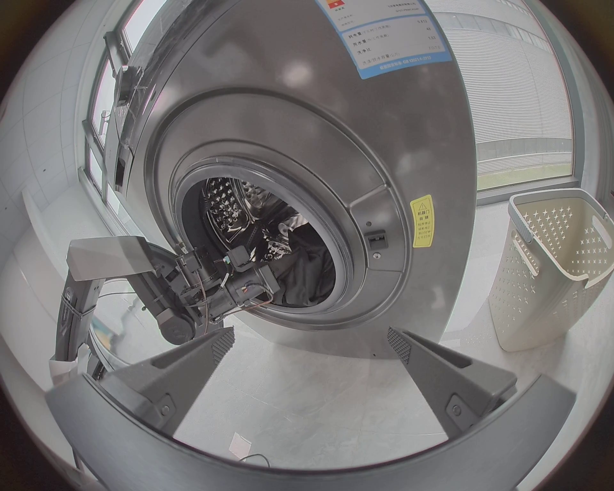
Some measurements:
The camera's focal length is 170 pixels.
### How far is it from point (165,171) over to point (407,178)? (in centimeters)
29.8 centimetres

### Compute the norm of the vector from point (244,372) to point (276,187). (in centimeters)
76.3 centimetres

### Which is further off, point (244,372) or point (165,171)?
point (244,372)

### Ranking point (211,116) and point (329,330) by distance from the camera, which comes out farther?
point (329,330)

### what's the real distance point (211,116) to point (396,135)
(in centimeters)
16.0 centimetres

